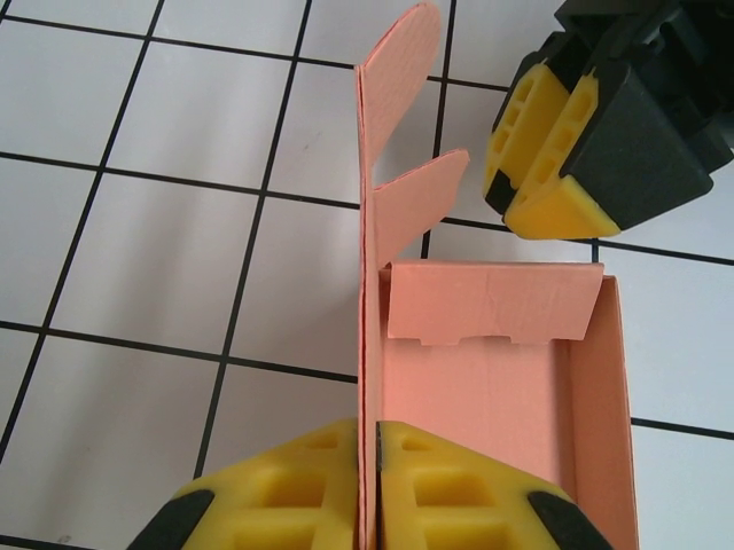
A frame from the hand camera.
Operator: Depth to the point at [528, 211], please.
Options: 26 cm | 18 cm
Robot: 18 cm
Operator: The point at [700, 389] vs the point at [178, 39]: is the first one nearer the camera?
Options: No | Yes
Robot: Yes
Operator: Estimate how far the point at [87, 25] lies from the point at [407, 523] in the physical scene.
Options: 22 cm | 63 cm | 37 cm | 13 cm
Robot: 37 cm
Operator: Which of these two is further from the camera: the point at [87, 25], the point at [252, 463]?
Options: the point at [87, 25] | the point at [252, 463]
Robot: the point at [87, 25]
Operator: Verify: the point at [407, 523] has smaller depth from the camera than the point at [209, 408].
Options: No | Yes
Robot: Yes
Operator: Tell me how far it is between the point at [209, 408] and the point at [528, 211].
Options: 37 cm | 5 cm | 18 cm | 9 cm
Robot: 18 cm
